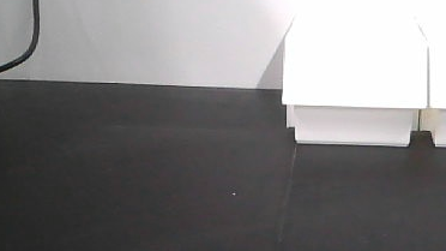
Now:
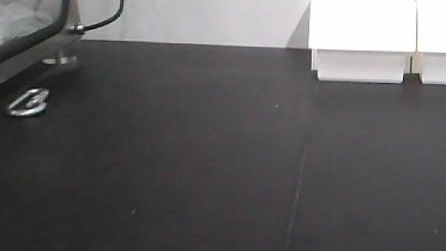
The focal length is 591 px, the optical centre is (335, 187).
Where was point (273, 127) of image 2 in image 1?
[226, 241]
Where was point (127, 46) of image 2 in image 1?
[47, 89]
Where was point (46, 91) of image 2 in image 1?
out of view
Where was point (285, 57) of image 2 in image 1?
[255, 104]
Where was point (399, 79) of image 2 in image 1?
[405, 142]
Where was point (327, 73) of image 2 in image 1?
[308, 134]
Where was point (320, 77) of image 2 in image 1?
[299, 139]
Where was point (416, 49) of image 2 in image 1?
[428, 105]
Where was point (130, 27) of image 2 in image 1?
[49, 62]
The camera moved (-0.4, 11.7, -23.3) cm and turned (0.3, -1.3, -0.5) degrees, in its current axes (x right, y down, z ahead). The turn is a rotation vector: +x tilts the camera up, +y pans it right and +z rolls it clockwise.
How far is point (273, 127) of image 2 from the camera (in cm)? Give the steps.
In image 1: (226, 241)
Lens distortion: small
Without the rotation = (226, 241) rotated by (-0.3, 1.3, 0.5) degrees = (239, 243)
Parallax in y = 243 − 127 = 116 px
Pixels from centre = 243 − 187 = 56 px
Depth = (focal length × move down − pixels from centre × move ahead) ÷ parallax = (591 × 11.7 − 56 × (-23.3)) ÷ 116 = (6914.7 − (-1304.8)) ÷ 116 = 8219.5 ÷ 116 = 70.9 cm
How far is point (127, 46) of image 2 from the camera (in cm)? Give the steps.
In image 1: (47, 89)
Lens distortion: small
Without the rotation = (47, 89) rotated by (-0.3, 1.3, 0.5) degrees = (64, 91)
Parallax in x = 64 − 127 = -63 px
Pixels from centre = 64 − 335 = -271 px
Depth = (focal length × move right − pixels from centre × move ahead) ÷ parallax = (591 × (-0.4) − (-271) × (-23.3)) ÷ (-63) = (-236.4 − 6314.3) ÷ (-63) = -6550.7 ÷ (-63) = 104.0 cm
